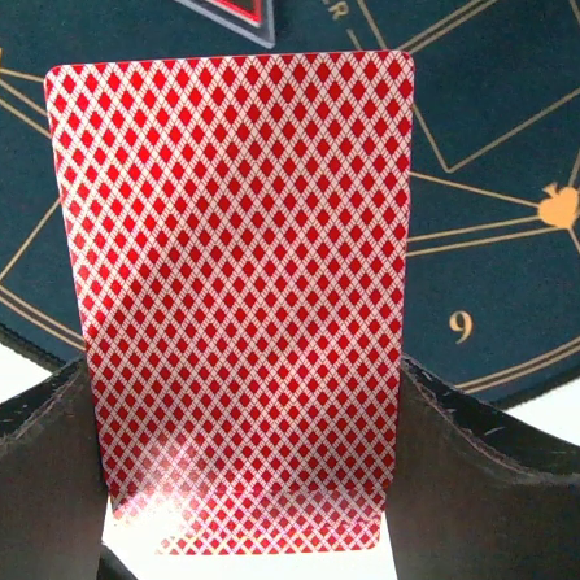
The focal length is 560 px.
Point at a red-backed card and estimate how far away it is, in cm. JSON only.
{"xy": [232, 157], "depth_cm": 9.8}
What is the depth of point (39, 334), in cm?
27.8
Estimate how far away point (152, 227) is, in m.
0.102
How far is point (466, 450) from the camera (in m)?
0.073
